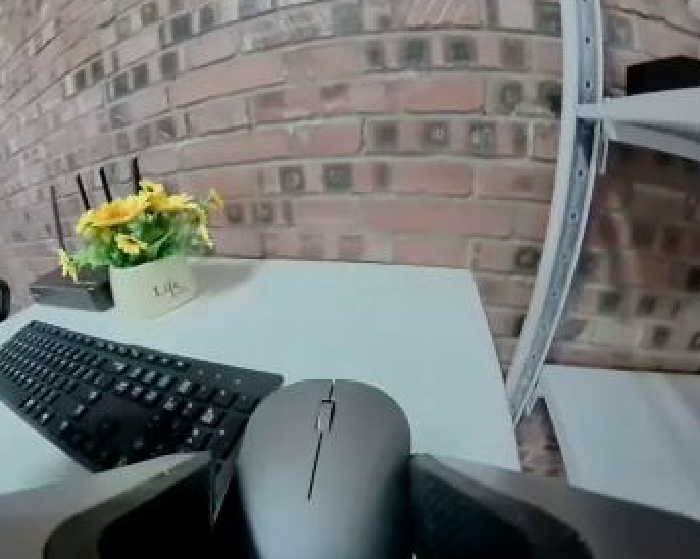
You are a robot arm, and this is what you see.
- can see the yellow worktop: False.
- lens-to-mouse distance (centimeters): 6.5
